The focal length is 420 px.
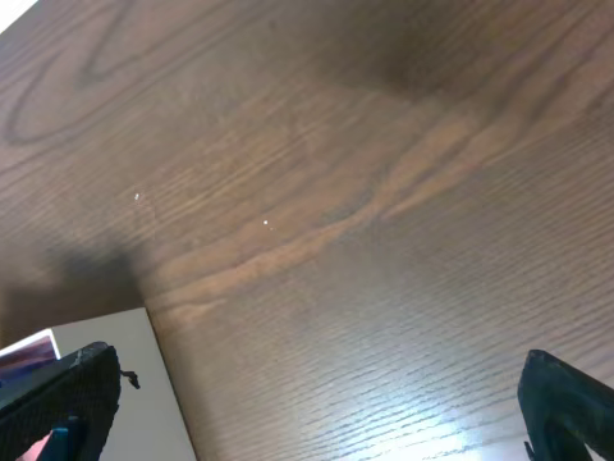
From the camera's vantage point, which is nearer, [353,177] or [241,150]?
[353,177]

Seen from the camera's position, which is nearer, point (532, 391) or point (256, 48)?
point (532, 391)

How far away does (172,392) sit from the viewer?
344 millimetres

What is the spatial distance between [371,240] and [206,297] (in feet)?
0.47

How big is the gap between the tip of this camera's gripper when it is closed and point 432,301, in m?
0.21

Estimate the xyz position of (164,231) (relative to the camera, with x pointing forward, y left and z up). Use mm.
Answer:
(355, 121, -1)

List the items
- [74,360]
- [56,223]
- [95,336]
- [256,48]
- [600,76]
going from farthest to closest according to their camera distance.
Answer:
1. [56,223]
2. [256,48]
3. [95,336]
4. [600,76]
5. [74,360]

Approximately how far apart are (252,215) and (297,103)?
0.307 feet

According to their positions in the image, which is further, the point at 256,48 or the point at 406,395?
the point at 256,48

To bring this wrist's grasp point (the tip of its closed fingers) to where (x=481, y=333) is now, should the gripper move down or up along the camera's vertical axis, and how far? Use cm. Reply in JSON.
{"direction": "down", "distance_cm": 3.4}

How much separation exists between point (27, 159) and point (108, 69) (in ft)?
0.41

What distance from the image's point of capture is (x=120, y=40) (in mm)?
376

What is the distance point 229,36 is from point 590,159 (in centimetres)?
28.0

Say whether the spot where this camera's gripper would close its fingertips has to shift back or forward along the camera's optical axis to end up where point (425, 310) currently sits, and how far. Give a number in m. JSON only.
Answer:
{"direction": "forward", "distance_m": 0.189}

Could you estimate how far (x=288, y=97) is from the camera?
32.1 cm

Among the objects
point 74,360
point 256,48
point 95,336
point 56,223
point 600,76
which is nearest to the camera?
point 74,360

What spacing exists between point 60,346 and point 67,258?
143mm

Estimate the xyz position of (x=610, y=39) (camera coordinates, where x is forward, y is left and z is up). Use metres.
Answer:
(0.251, -0.189, 0.119)

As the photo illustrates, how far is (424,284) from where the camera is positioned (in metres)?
0.28

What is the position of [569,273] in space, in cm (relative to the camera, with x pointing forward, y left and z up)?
(25.6, -16.5, -2.7)

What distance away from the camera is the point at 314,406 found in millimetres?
308

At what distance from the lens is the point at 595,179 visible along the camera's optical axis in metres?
0.25

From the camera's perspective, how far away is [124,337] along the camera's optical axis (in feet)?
1.06

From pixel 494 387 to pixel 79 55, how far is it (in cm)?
44.7

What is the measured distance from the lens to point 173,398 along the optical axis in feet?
1.12

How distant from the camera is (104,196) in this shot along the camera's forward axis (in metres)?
0.38

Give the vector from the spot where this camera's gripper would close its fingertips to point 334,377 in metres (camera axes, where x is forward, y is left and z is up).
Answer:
(0.208, -0.019, -0.073)
